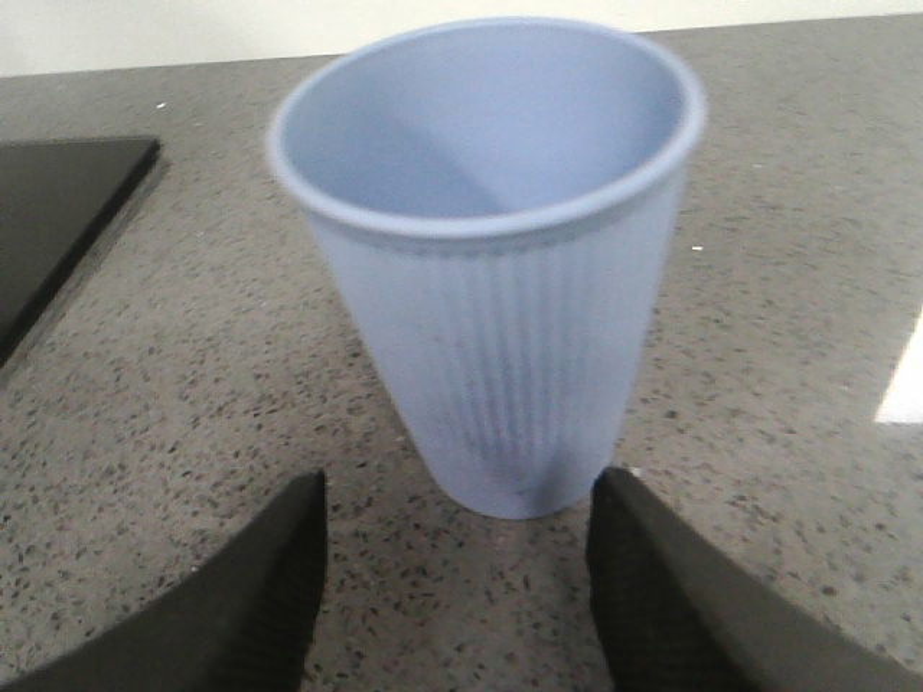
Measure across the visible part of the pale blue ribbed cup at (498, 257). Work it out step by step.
Real span ≈ 6.9 cm
Opposite edges: (300, 203), (654, 300)
Span in the image = sqrt((654 - 300)^2 + (300 - 203)^2) = 367 px
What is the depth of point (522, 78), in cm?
16.8
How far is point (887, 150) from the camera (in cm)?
30.2
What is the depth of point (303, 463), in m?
0.213
